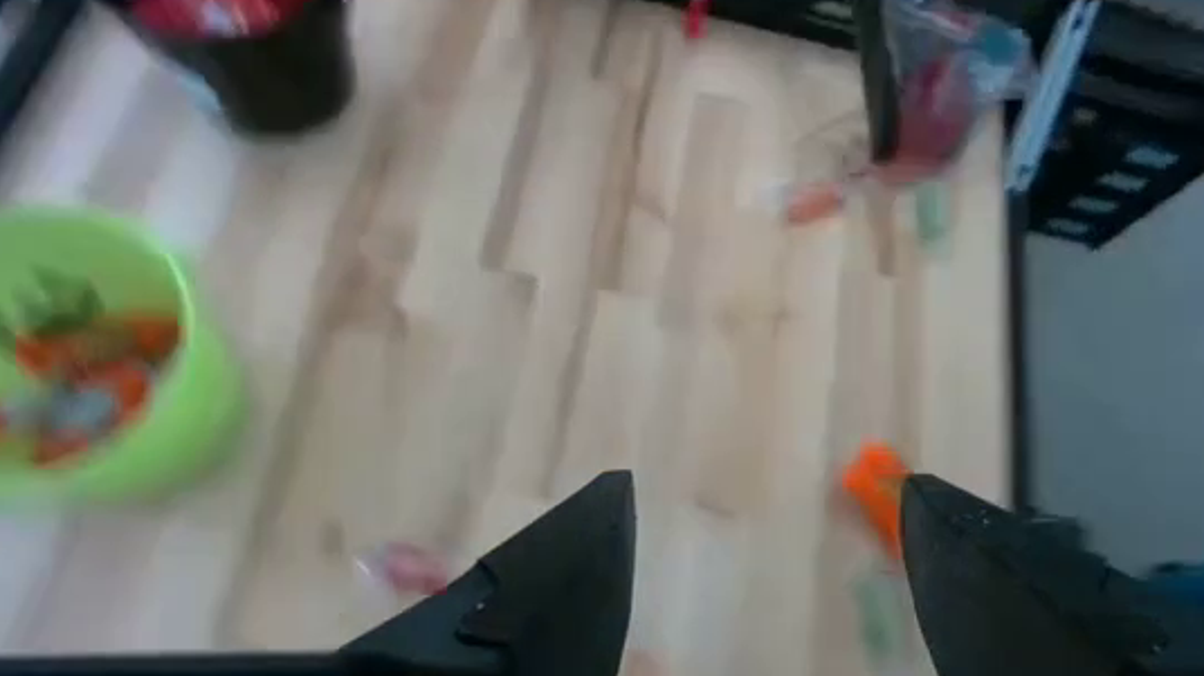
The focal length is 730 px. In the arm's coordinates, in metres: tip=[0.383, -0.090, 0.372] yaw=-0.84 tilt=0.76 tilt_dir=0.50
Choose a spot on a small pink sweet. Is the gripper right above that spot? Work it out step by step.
Small pink sweet: at (400, 567)
Spot straight below the gripper: (597, 632)
Offset right in the picture ≈ -0.121 m
Offset up in the picture ≈ 0.036 m
Picture right, in the arm's axes = (cos(yaw), sin(yaw)) = (cos(-0.84), sin(-0.84)) = (0.667, -0.745)
Picture up, in the arm's axes = (-sin(yaw), cos(yaw)) = (0.745, 0.667)
Move = offset right × picture right + offset up × picture up = -0.121 × (0.667, -0.745) + 0.036 × (0.745, 0.667) = (-0.054, 0.114) m
New position = tip + move = (0.383, -0.090) + (-0.054, 0.114) = (0.329, 0.024) m
Distance to move = √((-0.054)² + 0.114²) = 0.126 m
Lined up (within 0.02 m)? 0.126 ≥ 0.02, so no
